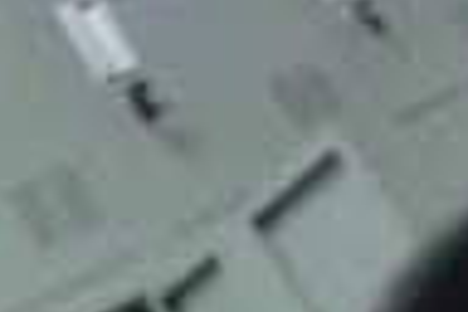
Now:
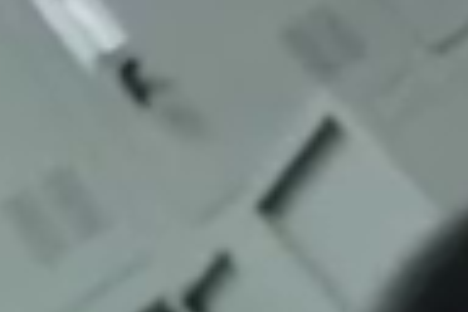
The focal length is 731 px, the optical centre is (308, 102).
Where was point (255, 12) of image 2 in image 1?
[251, 59]
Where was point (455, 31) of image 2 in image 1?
[419, 105]
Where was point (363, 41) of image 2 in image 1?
[341, 100]
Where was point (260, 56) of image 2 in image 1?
[251, 98]
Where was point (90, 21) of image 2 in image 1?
[107, 41]
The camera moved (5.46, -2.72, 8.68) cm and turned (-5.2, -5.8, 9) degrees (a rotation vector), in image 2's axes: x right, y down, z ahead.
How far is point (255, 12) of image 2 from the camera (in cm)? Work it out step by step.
Match in image 1: (251, 59)
Lens distortion: small
Without the rotation = (251, 59) rotated by (5.2, 5.8, -9) degrees = (313, -4)
Disparity in x = 313 − 255 = 58 px
Pixels from centre = 313 − 308 = 5 px
Depth = (focal length × move right − pixels from centre × move ahead) ÷ disparity = (731 × 5.46 − 5 × 8.68) ÷ 58 = (3991.26 − 43.4) ÷ 58 = 3947.86 ÷ 58 = 68.1 cm
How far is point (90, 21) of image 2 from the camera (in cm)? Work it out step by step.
Match in image 1: (107, 41)
Lens distortion: too large to triangulate
Depth by eye ≈ 64.5 cm
